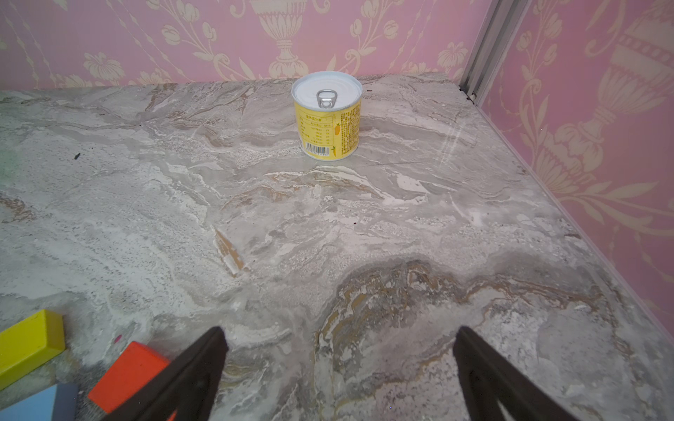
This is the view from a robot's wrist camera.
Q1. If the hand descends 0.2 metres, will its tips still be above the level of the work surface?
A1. no

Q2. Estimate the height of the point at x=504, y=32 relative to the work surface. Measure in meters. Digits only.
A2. 0.062

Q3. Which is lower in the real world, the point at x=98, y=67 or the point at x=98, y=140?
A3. point at x=98, y=140

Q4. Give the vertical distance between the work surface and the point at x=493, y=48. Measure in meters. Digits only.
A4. 0.042

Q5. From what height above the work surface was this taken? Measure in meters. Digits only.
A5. 0.182

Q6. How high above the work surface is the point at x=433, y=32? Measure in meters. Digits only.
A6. 0.055

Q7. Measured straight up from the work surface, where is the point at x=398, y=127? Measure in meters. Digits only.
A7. 0.000

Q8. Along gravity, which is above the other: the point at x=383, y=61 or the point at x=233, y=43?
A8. point at x=233, y=43

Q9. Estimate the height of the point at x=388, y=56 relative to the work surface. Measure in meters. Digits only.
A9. 0.025

